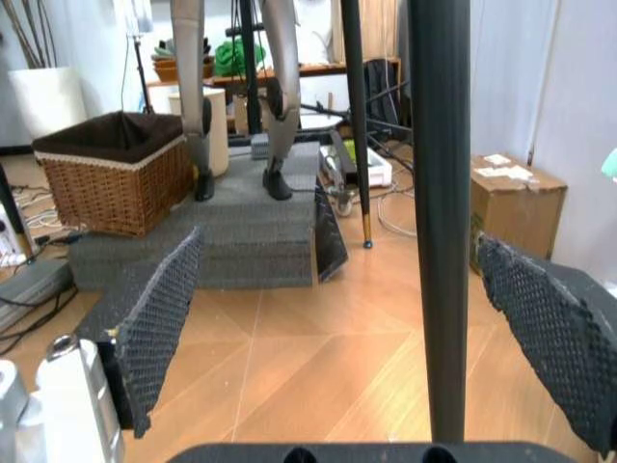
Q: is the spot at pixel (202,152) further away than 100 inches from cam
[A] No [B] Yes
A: [A]
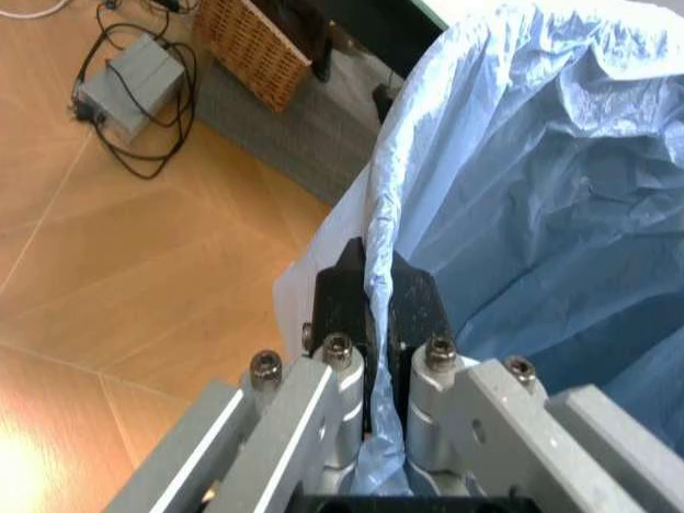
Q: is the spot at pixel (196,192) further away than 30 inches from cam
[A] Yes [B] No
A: [A]
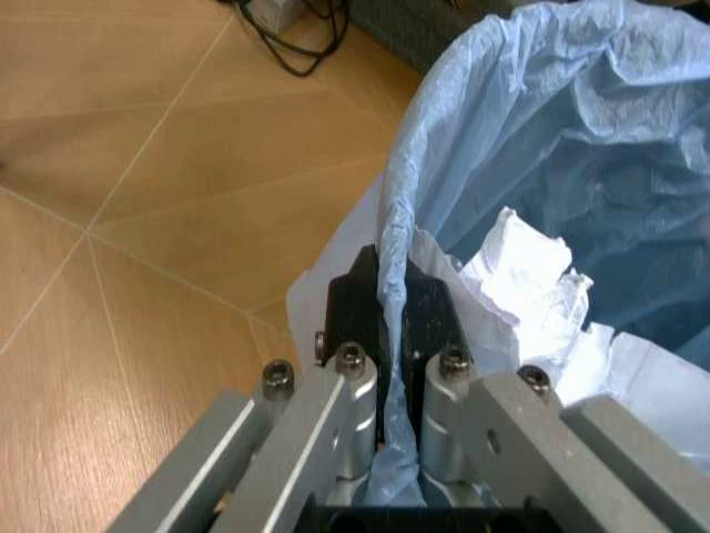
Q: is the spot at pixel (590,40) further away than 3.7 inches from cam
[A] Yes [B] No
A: [A]
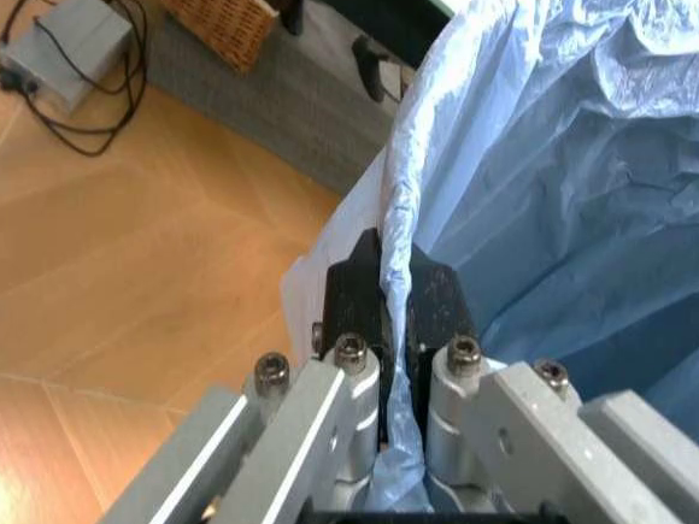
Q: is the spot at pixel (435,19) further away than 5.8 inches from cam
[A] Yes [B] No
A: [A]
